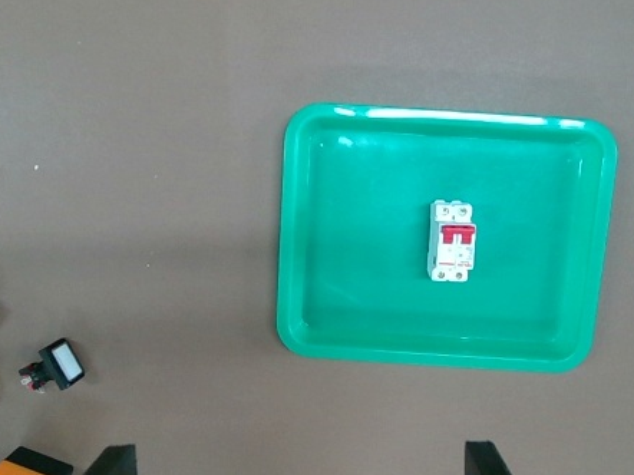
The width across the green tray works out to 32.8 cm.
